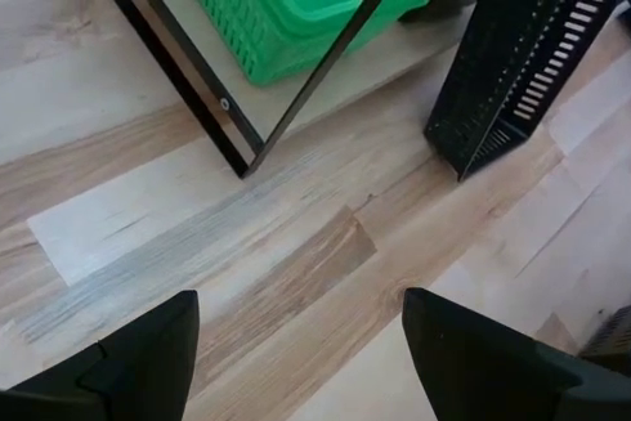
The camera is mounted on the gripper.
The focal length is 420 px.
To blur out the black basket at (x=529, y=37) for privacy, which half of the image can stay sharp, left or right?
Left.
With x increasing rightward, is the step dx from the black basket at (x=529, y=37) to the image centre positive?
No.
